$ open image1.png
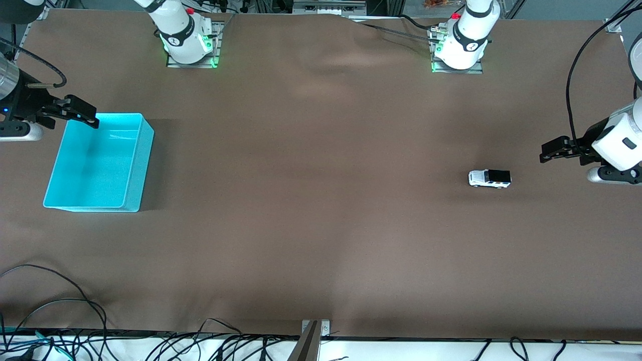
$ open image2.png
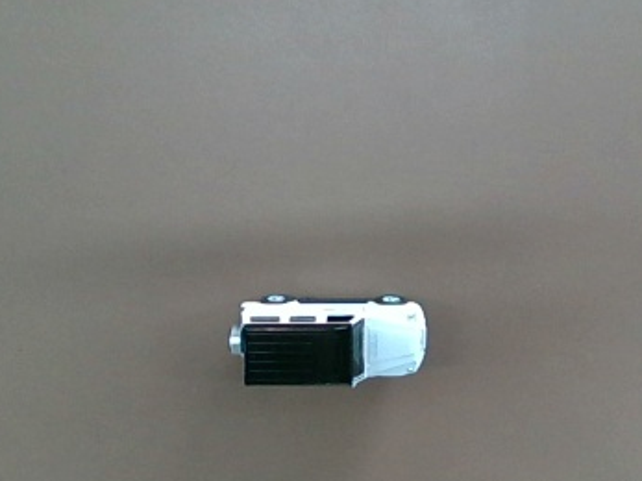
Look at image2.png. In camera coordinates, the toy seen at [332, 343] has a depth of 0.458 metres.
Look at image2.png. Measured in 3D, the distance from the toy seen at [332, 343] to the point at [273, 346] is 0.038 metres.
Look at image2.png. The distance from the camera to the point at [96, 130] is 0.491 metres.
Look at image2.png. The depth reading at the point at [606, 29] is 0.469 metres.
